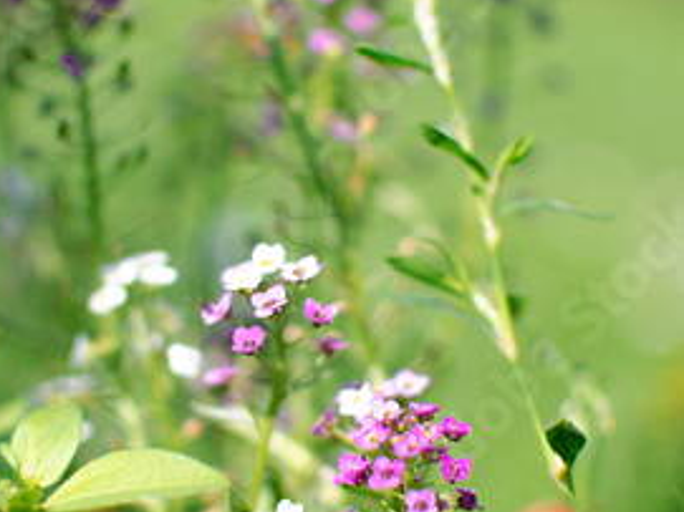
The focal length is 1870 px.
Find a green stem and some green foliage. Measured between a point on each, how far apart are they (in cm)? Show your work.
Green stem: at (299, 122), depth ≈ 33.5 cm
Green foliage: at (132, 480), depth ≈ 25.3 cm
Difference across the image ≈ 5.9 cm
Depth difference = 33.5 - 25.3 = 8.2 cm
Distance = sqrt(difference across the image^2 + depth difference^2) = sqrt(5.9^2 + 8.2^2) = 10.1 cm
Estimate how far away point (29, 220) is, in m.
0.446
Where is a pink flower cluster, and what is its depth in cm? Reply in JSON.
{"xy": [402, 452], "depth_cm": 25.3}
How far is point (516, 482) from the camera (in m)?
0.455
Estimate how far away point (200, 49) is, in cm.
44.4
